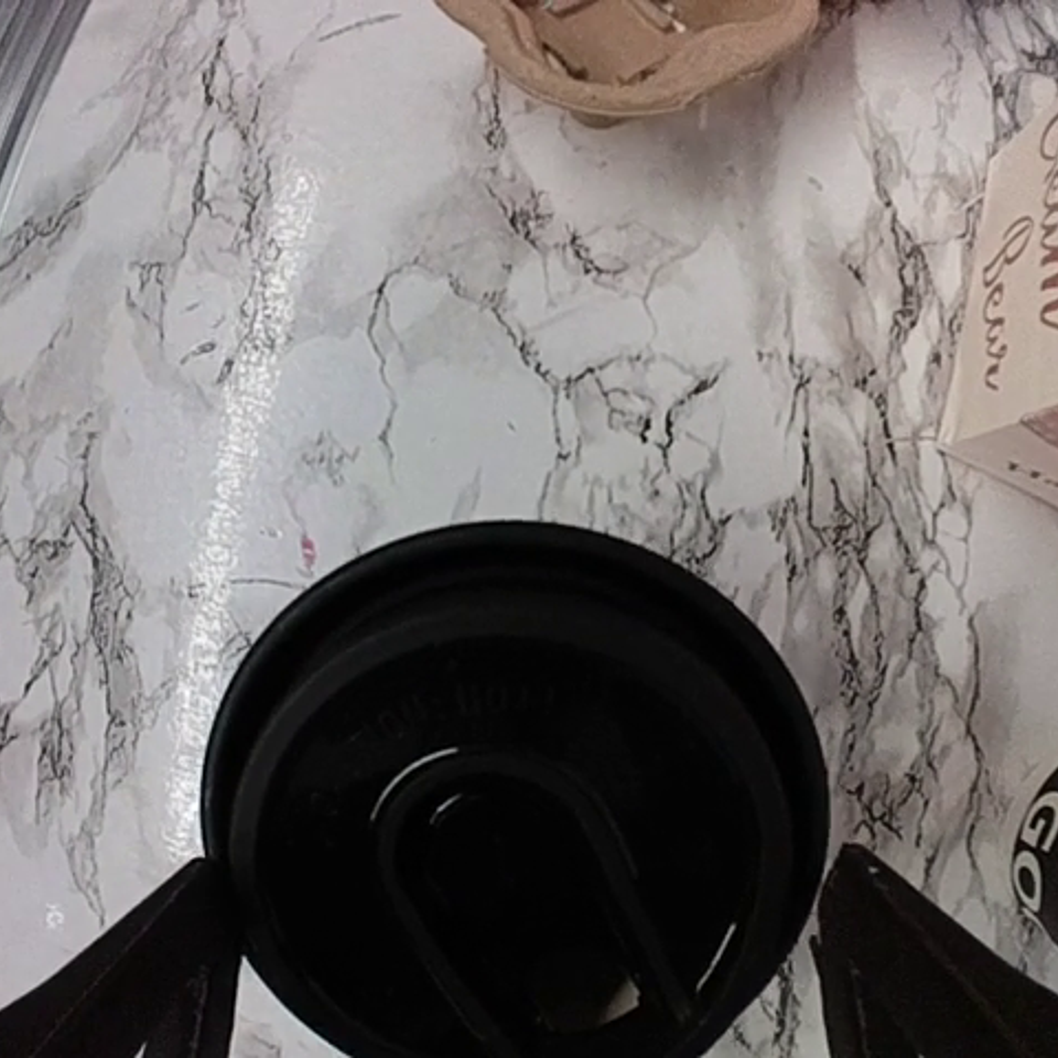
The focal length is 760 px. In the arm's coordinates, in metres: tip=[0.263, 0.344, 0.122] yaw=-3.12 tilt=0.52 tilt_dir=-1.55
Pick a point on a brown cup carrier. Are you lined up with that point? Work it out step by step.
Brown cup carrier: at (611, 60)
Spot straight below the gripper: (530, 908)
Gap right in the image ~ 0.031 m
Gap up in the image ~ 0.208 m
Image right, in the arm's axes = (cos(yaw), sin(yaw)) = (cos(-3.12), sin(-3.12)) = (-1.000, -0.022)
Image up, in the arm's axes = (-sin(yaw), cos(yaw)) = (0.022, -1.000)
Move = gap right * image right + gap up * image up = 0.031 * (-1.000, -0.022) + 0.208 * (0.022, -1.000) = (-0.026, -0.209) m
Target = tip + move = (0.263, 0.344) + (-0.026, -0.209) = (0.237, 0.135) m
Distance to move = sqrt((-0.026)**2 + (-0.209)**2) = 0.211 m
Lined up (within 0.02 m)? 0.211 >= 0.02, so no
